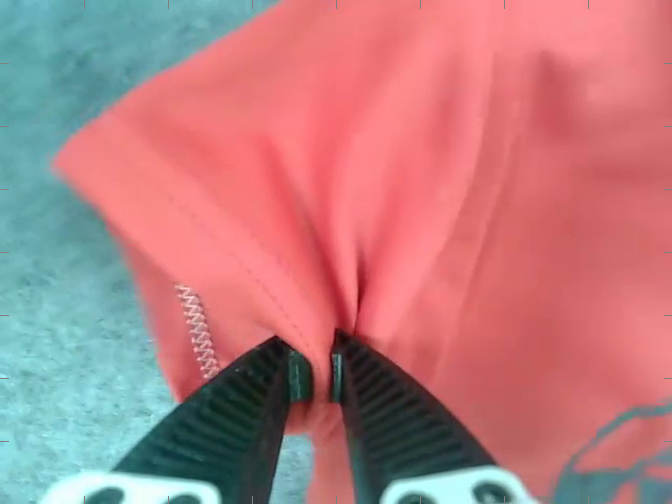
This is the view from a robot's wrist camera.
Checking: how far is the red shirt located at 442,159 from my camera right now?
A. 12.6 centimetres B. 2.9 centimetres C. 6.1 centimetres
A. 12.6 centimetres
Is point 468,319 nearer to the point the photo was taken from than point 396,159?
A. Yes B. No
B. No
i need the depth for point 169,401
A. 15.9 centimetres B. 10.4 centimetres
A. 15.9 centimetres
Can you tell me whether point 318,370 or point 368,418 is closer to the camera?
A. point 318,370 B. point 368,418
B. point 368,418
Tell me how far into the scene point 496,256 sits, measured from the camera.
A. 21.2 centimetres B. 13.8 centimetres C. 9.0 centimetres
B. 13.8 centimetres
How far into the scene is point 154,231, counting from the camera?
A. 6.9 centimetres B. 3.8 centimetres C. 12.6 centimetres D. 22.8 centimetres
C. 12.6 centimetres
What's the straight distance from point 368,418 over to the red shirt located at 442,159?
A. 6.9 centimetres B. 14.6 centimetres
A. 6.9 centimetres
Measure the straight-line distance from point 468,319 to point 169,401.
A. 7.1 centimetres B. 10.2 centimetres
B. 10.2 centimetres
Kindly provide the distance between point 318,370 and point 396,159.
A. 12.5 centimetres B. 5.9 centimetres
B. 5.9 centimetres
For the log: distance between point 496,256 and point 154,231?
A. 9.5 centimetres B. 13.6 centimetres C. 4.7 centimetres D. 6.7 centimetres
A. 9.5 centimetres
